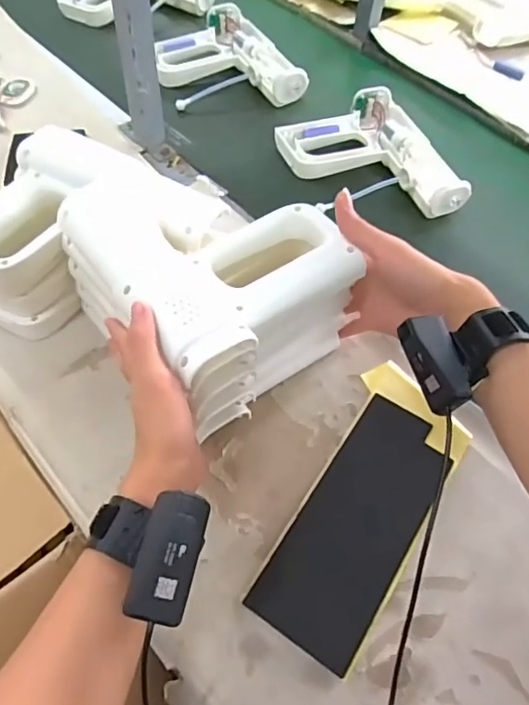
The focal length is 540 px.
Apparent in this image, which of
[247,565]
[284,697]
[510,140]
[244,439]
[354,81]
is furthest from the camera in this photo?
[354,81]

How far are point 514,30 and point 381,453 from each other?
783mm

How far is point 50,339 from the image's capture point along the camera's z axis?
0.541m

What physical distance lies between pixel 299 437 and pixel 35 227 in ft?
1.025

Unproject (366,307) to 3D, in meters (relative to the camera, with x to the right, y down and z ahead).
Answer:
(0.093, -0.041, 0.492)

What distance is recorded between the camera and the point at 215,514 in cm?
46.7

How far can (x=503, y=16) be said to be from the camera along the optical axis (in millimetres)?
877

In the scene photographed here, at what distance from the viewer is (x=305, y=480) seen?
0.486 m

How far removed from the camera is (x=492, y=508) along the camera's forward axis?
0.472 m

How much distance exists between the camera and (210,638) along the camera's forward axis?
41.6 cm

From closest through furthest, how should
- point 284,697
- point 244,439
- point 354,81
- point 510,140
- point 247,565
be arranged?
point 284,697, point 247,565, point 244,439, point 510,140, point 354,81

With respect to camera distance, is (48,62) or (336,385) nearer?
(336,385)

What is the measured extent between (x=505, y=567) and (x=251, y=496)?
21.8cm

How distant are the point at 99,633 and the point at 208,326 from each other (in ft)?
0.667

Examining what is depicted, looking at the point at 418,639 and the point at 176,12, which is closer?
the point at 418,639

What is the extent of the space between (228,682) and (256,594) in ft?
0.204

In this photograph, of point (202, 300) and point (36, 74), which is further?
point (36, 74)

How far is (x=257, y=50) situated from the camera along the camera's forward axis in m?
0.825

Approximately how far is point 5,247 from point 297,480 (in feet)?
1.101

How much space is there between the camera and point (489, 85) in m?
0.821

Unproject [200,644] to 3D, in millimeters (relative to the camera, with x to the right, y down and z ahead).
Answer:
(-48, 221, 414)

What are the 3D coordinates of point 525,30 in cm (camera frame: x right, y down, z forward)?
(42.5, -52.4, 86.6)

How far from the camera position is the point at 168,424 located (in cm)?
37.0
